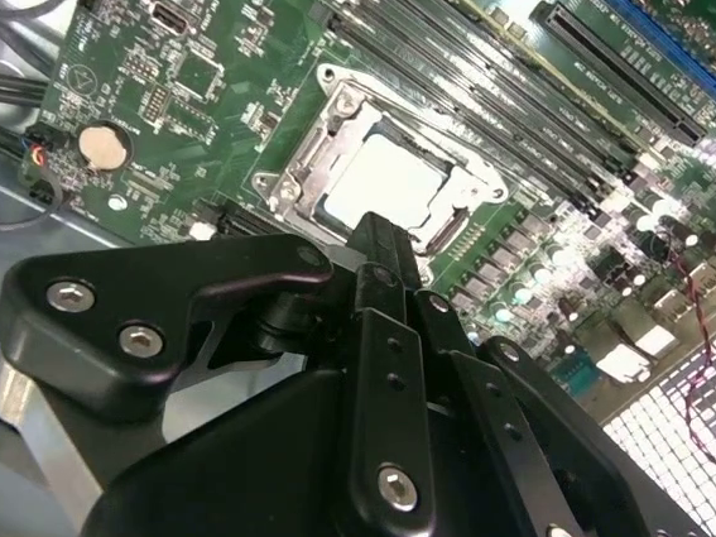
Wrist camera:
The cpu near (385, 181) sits 22.6 cm from the camera.
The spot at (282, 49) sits 20.5 cm from the camera.
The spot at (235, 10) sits 19.7 cm from the camera.
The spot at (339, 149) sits 21.9 cm from the camera.
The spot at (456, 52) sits 20.5 cm from the camera.
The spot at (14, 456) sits 7.6 cm from the camera.
